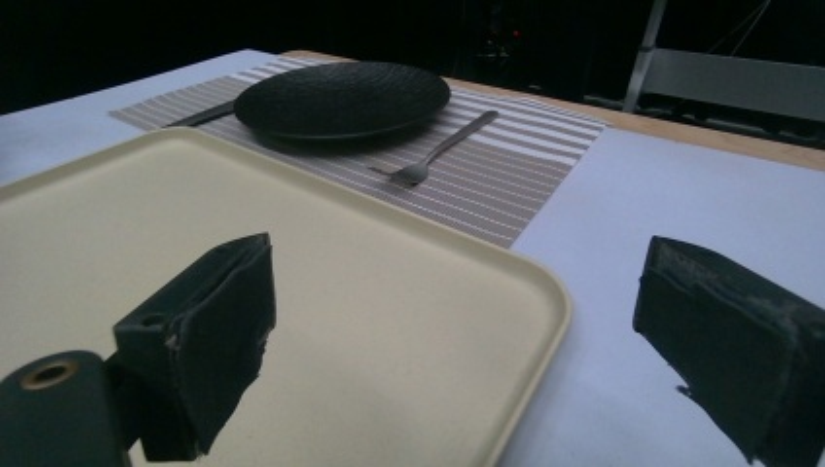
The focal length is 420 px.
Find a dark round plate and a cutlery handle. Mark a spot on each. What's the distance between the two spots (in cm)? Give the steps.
Dark round plate: at (353, 100), depth ≈ 43.7 cm
Cutlery handle: at (491, 113), depth ≈ 41.2 cm
Difference in the image plane ≈ 14.0 cm
Depth difference = 43.7 - 41.2 = 2.5 cm
Total distance = sqrt(difference in the image plane^2 + depth difference^2) = sqrt(14.0^2 + 2.5^2) = 14.2 cm
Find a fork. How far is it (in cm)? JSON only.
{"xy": [411, 176], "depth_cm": 32.6}
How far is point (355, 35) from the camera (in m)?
1.377
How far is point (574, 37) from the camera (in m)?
1.531
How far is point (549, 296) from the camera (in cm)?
21.4
